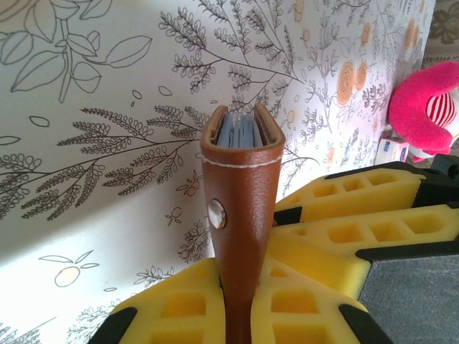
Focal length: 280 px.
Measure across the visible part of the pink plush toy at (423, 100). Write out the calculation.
Real size ~ 13.2 cm
Edges: (423, 69), (423, 159)
Size in pixels = 159 - 69 = 90 px
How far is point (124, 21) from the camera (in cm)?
9.8
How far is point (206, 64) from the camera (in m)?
0.130
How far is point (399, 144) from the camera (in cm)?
38.9
